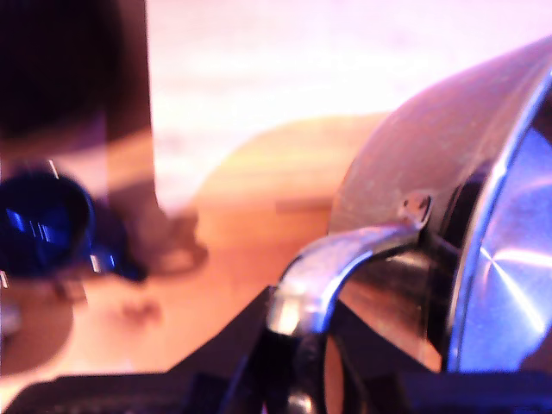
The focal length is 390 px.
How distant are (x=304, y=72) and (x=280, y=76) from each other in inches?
0.72

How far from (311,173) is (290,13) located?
0.122 metres

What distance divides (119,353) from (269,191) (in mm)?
209

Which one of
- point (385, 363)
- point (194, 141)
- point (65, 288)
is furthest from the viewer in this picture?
point (65, 288)

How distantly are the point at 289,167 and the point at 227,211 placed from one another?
0.134 m

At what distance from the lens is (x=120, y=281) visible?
1.154ft

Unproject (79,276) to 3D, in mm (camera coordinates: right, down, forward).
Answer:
(-182, 54, 347)

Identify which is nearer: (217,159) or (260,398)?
(260,398)

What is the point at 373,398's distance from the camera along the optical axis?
0.070m

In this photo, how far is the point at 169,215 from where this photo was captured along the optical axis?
1.212ft

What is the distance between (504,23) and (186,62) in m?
0.253

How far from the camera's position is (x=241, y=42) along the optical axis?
274 millimetres

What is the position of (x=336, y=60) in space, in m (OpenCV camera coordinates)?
(0.037, -0.112, 0.284)

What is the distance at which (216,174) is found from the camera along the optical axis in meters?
0.251

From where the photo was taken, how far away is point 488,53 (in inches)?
12.07

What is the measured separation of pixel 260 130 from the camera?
0.262 metres

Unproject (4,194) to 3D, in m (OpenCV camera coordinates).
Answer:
(-0.196, -0.014, 0.273)

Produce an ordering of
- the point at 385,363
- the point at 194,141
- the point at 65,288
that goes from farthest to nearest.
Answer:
the point at 65,288
the point at 194,141
the point at 385,363

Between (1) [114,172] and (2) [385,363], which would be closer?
(2) [385,363]

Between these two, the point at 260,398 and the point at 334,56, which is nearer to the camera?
the point at 260,398

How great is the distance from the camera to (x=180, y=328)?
35.2 cm

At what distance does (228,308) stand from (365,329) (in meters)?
0.280

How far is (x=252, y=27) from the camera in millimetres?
278
